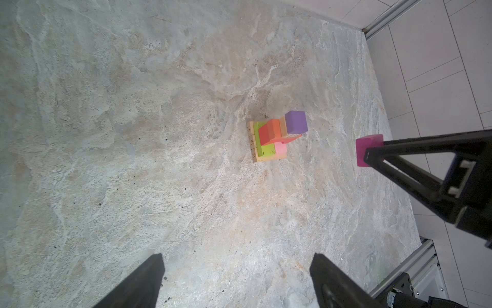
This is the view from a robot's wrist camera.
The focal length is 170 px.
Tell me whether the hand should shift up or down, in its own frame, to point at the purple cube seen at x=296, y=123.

up

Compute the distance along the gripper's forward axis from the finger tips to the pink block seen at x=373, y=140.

12.1 centimeters

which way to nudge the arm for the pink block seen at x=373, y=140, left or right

right

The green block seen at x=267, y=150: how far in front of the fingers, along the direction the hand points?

24.0 centimeters

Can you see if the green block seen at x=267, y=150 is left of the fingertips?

no

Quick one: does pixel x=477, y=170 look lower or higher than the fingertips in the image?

higher

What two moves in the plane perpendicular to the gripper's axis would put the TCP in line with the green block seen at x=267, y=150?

right 6.0 centimeters, down 3.7 centimeters

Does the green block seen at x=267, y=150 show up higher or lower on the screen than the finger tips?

higher

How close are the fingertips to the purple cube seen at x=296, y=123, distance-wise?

22.5 centimeters

